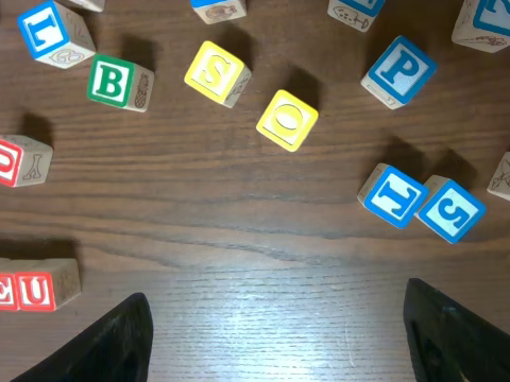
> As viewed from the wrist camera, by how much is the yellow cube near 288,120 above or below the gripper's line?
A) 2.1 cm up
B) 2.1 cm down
A
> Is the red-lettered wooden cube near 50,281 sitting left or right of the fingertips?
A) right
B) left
B
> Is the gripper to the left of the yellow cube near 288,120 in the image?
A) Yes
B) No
A
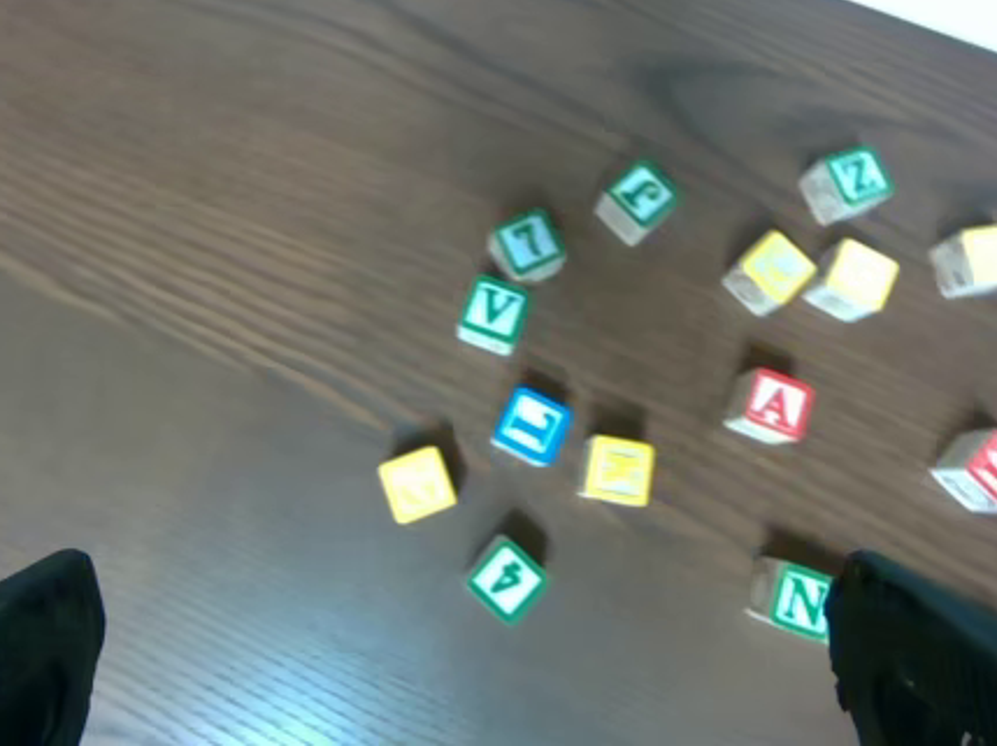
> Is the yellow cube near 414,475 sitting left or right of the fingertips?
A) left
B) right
A
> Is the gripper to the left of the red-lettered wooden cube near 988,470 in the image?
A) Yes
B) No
A
